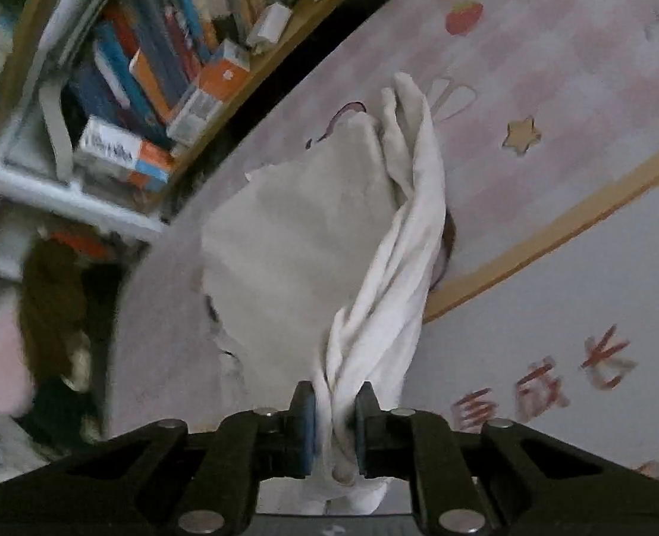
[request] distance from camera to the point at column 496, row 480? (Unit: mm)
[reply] 71
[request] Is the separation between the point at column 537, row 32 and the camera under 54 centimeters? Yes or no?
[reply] yes
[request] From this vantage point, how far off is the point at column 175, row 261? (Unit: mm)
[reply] 604
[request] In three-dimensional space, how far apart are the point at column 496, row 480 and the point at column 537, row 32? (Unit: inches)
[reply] 11.6
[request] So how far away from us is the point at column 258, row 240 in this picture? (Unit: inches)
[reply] 14.0
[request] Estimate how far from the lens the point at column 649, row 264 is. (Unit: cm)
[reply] 16.9
